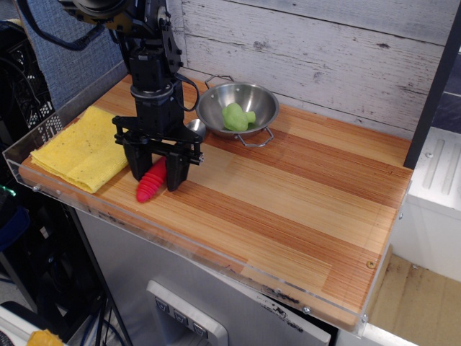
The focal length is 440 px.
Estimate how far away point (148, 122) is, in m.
0.424
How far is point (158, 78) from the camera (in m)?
0.395
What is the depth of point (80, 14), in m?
0.319
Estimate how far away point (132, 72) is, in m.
0.396
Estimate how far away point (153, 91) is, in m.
0.403
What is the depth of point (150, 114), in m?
0.418
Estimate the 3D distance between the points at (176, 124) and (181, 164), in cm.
4.2
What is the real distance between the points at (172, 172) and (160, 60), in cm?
11.4
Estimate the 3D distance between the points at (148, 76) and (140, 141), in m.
0.082
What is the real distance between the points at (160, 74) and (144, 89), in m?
0.022
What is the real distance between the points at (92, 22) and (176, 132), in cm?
13.3
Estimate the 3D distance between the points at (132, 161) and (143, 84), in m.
0.095
